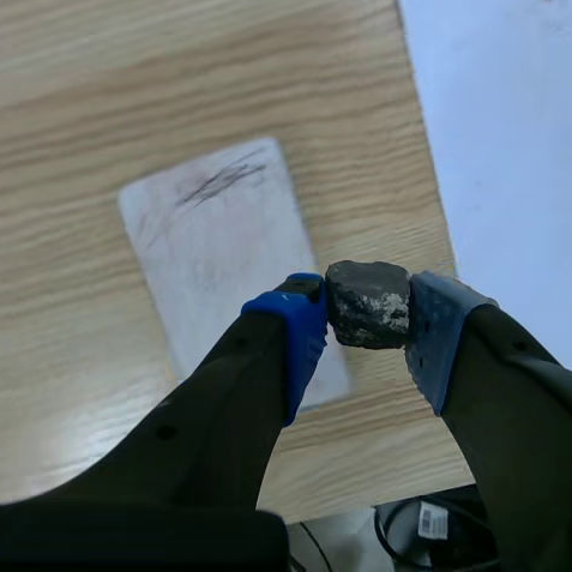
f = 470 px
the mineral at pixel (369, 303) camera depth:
0.13 m.
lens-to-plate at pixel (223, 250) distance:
0.17 m.
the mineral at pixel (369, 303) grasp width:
0.02 m.
